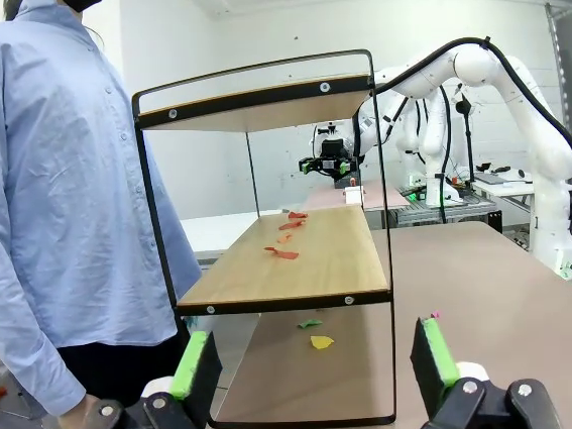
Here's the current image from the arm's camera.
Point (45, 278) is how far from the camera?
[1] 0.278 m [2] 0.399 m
2
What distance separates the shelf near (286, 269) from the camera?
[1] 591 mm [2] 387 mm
2
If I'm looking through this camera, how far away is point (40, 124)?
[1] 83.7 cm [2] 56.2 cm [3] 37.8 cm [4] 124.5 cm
3
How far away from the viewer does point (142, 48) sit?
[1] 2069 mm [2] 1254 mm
1
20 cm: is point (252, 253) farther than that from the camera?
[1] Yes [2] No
1
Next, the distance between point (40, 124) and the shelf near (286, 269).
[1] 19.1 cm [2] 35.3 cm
2
